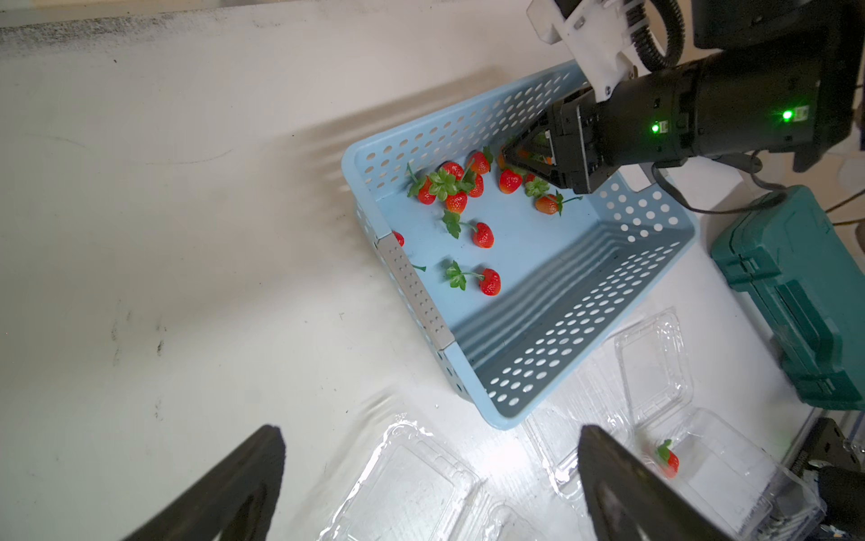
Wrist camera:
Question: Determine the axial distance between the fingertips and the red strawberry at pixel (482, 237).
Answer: 0.220 m.

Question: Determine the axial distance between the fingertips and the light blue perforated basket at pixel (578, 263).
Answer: 0.251 m.

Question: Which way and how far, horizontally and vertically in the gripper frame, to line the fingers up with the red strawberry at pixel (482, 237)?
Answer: Right by 0.051 m, down by 0.023 m.

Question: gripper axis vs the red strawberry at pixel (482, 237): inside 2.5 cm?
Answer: Nope.

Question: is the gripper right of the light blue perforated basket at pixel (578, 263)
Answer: Nope.

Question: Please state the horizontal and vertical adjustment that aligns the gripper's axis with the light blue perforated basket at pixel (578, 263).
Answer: Right by 0.170 m, down by 0.065 m.

